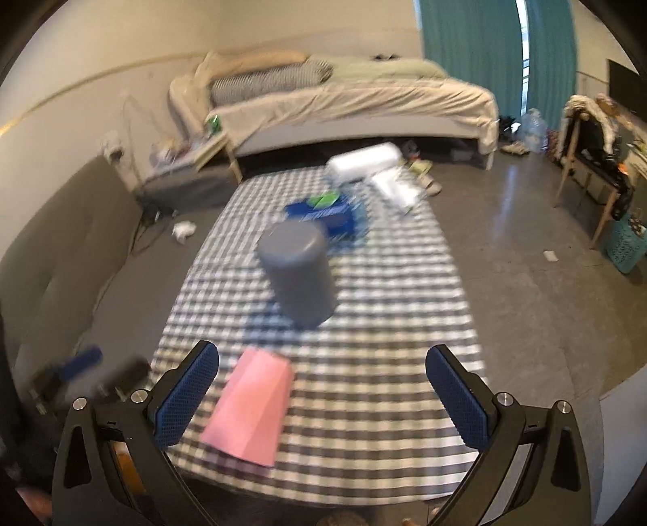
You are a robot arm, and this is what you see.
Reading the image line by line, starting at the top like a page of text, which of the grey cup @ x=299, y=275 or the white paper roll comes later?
the grey cup
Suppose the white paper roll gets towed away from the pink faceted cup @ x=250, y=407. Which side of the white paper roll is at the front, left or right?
right
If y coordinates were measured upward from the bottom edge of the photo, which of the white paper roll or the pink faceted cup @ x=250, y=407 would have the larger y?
the white paper roll
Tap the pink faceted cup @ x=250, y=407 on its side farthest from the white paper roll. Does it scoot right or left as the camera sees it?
right
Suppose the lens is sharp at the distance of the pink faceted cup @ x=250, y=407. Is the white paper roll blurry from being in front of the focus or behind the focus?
behind the focus
